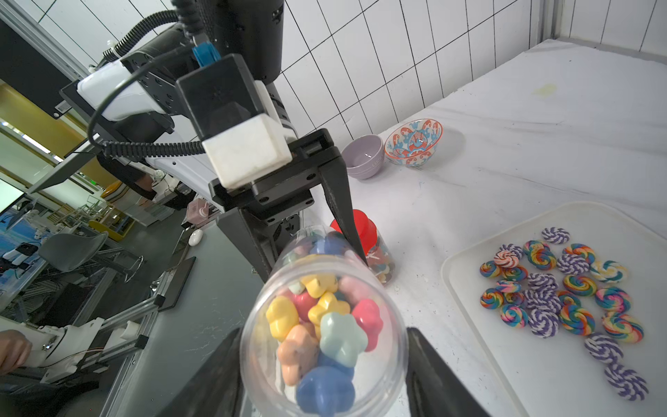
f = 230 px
For a straight-on approach to the jar at (325,336), what lateral and vertical repositioning does the gripper need first in millimetres? Use signs: + is right and up. Answer: [0, 12]
How far is the white tray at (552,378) in front of your fingers, counting only the direction they point in millimetres? Answer: 82
sideways move needed to align with the white tray in millimetres? Positive means right. Answer: 236
